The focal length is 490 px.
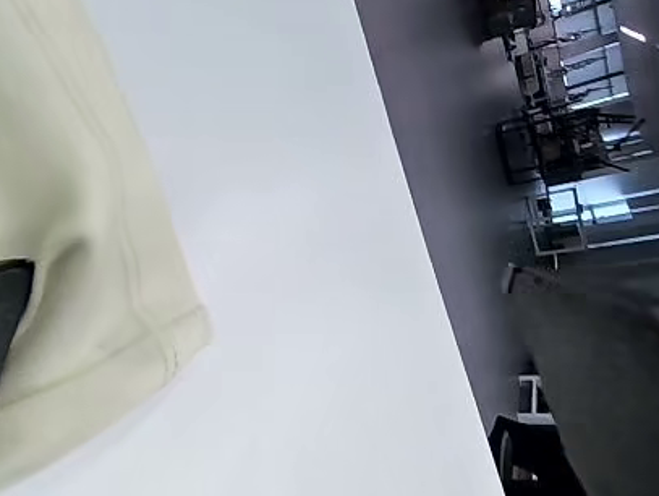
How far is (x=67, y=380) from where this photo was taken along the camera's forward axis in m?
0.096

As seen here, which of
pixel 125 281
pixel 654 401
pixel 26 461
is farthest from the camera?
pixel 125 281

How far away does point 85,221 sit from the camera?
10.3 centimetres

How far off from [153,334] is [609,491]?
0.312 ft

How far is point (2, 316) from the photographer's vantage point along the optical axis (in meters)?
0.077

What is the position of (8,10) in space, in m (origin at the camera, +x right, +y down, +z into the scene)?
(-0.068, -0.051, 0.097)

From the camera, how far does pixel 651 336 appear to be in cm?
6.5

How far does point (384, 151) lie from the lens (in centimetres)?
31.7

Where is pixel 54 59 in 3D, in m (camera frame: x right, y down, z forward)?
(-0.062, -0.043, 0.105)

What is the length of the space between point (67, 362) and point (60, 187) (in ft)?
0.121

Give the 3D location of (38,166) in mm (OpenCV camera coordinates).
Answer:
(-61, -17, 96)

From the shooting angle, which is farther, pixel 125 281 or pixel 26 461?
pixel 125 281

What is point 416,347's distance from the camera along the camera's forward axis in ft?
1.008

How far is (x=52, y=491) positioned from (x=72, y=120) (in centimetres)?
7.8

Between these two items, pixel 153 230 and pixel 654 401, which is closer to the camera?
pixel 654 401

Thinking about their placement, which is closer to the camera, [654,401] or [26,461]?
[654,401]

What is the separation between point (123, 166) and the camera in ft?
0.388

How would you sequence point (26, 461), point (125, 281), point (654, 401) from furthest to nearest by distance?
point (125, 281), point (26, 461), point (654, 401)

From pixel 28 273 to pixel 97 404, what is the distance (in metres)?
0.032

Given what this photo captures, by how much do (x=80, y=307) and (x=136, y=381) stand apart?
0.024m

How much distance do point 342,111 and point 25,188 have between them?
7.64 inches

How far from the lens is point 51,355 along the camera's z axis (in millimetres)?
92

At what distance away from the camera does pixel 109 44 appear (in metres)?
0.123
